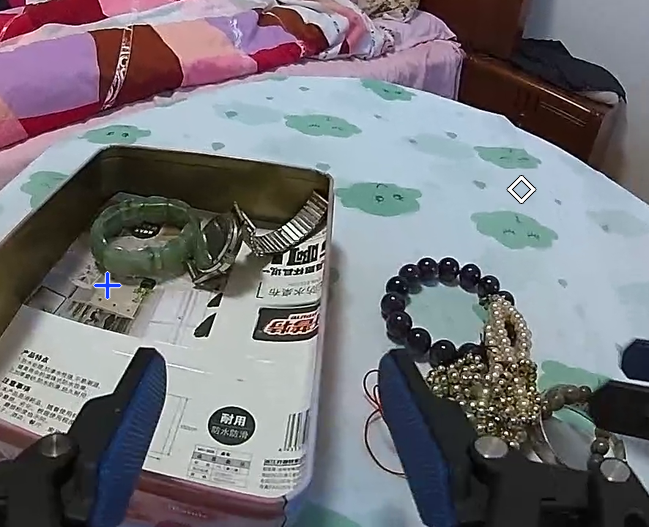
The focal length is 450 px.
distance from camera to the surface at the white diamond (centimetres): 36.5
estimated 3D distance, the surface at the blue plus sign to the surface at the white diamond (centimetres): 33.1
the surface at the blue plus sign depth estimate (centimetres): 22.1
